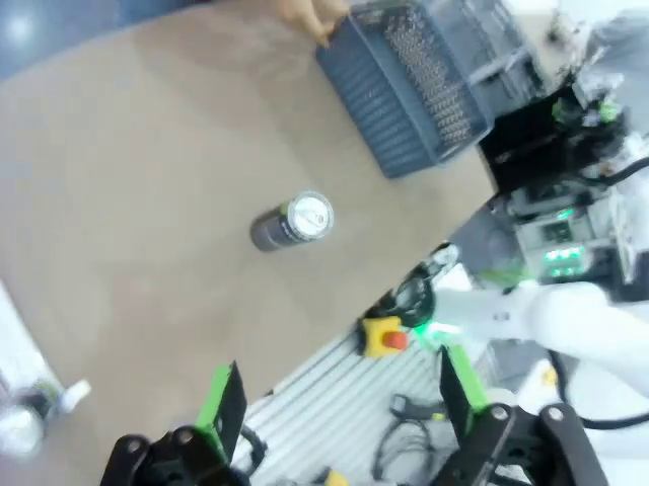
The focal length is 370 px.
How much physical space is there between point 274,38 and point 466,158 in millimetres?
504

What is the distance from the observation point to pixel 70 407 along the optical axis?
354 millimetres

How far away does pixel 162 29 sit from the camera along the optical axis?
46.5cm

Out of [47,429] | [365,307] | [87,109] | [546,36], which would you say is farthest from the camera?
[546,36]

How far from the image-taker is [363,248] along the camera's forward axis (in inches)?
24.24

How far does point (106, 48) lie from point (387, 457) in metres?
0.971

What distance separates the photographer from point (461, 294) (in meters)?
0.811

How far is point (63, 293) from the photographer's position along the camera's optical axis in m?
0.374

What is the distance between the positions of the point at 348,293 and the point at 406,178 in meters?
0.256

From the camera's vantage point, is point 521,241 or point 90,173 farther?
point 521,241

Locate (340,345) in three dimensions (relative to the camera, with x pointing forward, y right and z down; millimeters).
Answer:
(732, 31, 198)

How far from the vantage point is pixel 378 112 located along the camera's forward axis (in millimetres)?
563

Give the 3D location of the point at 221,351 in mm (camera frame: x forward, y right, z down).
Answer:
(475, -141, 141)

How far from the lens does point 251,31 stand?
54.3 cm

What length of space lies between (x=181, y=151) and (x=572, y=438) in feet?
1.686

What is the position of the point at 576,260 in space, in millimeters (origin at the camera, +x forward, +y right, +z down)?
(2170, 1764, 86)

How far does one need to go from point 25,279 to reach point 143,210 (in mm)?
185

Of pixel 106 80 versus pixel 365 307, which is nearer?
pixel 106 80

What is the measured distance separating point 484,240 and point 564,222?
2.165 ft

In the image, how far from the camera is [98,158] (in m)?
0.412

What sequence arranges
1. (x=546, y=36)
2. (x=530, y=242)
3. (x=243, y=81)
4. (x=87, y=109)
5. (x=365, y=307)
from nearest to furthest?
(x=87, y=109) < (x=243, y=81) < (x=365, y=307) < (x=546, y=36) < (x=530, y=242)

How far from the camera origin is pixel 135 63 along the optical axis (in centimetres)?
44.2

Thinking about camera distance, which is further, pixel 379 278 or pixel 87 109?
pixel 379 278
